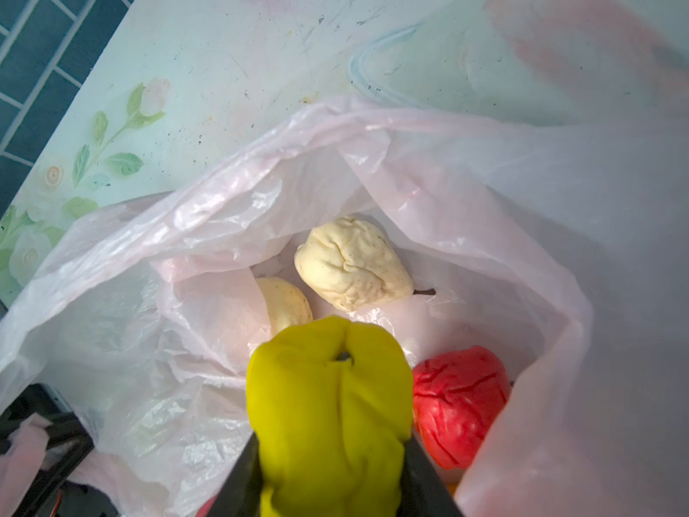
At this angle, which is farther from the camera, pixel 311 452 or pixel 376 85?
pixel 376 85

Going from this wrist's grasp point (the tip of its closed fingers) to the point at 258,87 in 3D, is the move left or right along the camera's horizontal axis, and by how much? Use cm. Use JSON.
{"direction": "left", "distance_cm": 8.5}

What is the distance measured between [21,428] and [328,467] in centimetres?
16.3

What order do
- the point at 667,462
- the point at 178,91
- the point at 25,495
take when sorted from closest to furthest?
the point at 25,495
the point at 667,462
the point at 178,91

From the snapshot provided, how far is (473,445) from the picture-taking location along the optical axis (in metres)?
0.165

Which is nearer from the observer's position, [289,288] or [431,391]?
[431,391]

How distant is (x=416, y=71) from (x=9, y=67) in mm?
470

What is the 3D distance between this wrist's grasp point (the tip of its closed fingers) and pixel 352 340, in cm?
3.0

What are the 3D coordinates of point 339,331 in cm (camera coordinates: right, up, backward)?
(-0.2, -2.3, -9.5)

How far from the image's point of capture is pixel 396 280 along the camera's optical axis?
0.215 m

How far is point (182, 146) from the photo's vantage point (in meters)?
0.318

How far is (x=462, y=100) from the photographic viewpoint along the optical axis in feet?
0.857

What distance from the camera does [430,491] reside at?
70 millimetres

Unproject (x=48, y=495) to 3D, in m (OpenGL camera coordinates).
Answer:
(-0.158, -0.118, -0.140)

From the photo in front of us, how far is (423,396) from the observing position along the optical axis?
177mm

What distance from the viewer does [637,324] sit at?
0.692ft

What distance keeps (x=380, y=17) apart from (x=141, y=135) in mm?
290

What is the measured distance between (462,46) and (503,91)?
5.5cm

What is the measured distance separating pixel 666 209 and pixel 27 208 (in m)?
0.652

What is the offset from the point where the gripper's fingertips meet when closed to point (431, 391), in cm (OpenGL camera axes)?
(5.9, -2.2, -8.4)

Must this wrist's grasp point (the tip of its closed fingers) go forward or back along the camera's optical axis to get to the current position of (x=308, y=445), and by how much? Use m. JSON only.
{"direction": "back", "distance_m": 0.021}

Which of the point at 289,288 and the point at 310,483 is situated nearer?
the point at 310,483

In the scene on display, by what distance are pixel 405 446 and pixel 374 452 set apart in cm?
1.3

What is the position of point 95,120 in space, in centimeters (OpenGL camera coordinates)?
(-31.5, 16.3, -35.3)

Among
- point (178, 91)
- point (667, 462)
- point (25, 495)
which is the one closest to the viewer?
point (25, 495)

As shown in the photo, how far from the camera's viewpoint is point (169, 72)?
1.115ft

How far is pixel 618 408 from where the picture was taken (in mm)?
205
